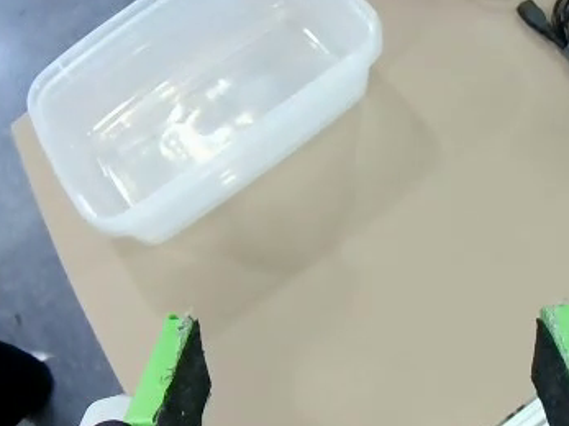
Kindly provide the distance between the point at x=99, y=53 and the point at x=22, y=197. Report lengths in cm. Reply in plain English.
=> Close to 131.7cm.
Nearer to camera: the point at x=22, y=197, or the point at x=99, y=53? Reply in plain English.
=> The point at x=99, y=53.
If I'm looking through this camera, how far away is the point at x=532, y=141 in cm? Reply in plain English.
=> 58.6cm, roughly.
